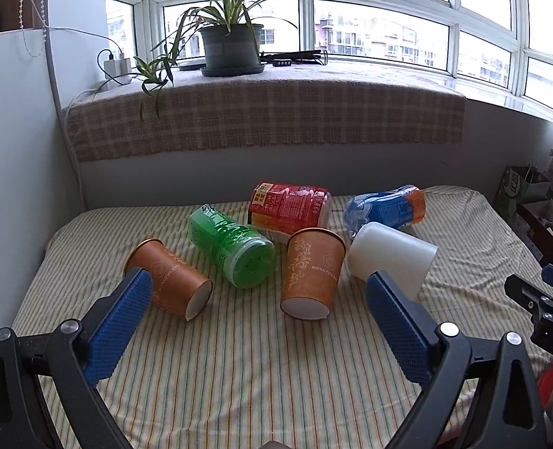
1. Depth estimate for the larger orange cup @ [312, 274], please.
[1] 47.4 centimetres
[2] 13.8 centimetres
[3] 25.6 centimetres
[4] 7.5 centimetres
3
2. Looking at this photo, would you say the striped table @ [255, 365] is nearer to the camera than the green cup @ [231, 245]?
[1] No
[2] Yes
2
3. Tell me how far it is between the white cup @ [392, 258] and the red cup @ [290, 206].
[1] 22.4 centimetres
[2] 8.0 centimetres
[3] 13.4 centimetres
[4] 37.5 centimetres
3
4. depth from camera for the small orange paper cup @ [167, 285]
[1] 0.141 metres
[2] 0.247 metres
2
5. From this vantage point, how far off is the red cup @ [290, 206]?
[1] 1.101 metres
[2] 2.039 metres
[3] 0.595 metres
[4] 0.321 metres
4
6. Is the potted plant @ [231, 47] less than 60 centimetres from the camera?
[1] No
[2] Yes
2
